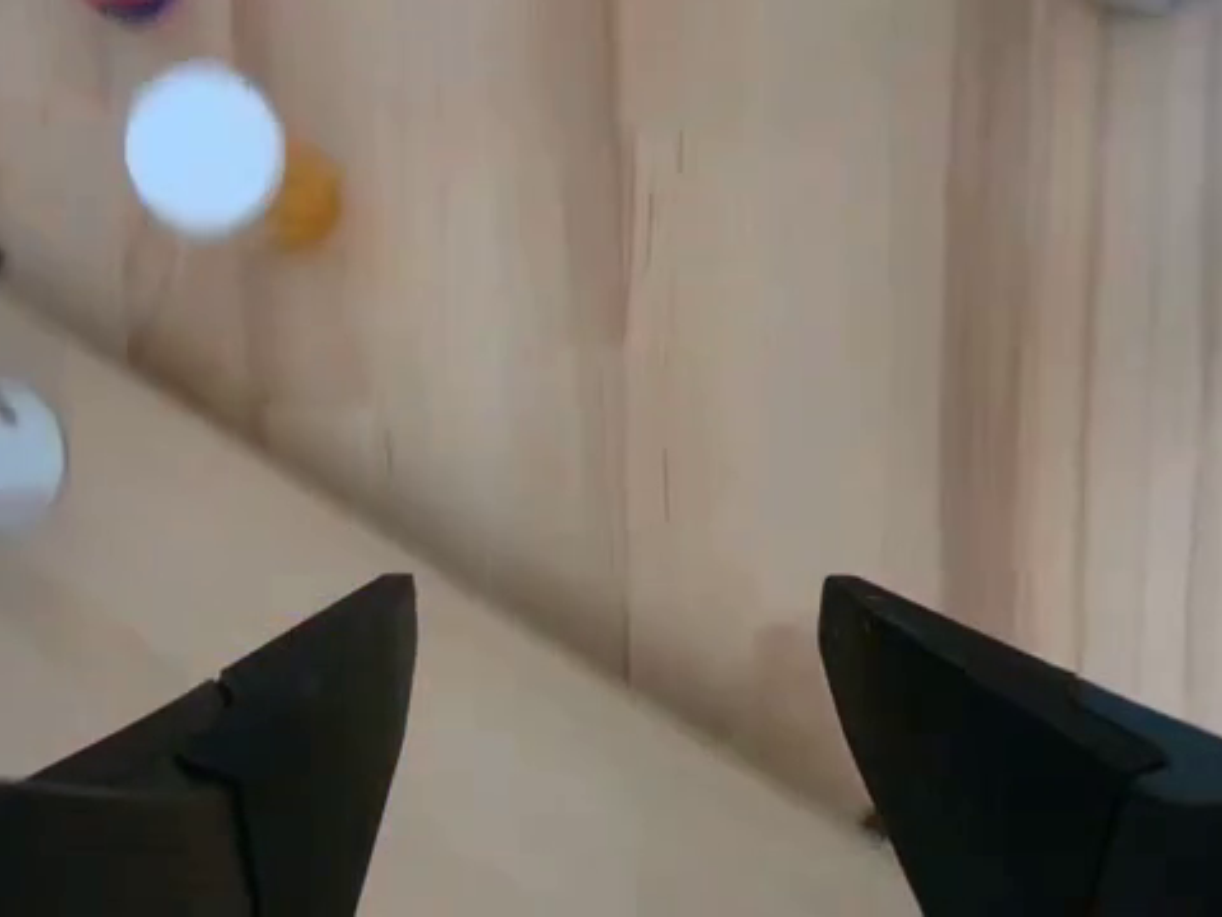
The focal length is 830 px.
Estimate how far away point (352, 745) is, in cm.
8.0
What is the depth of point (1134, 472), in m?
0.290
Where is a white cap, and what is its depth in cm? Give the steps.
Location: (202, 128)
Endpoints: (155, 78), (250, 220)
Size in the image = √((250 - 155)² + (220 - 78)²) = 171 px
Physical size ≈ 4.8 cm
Distance = focal length × physical size / size in the image = 830 × 4.8 / 171 = 23.3 cm
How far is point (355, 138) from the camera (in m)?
0.296
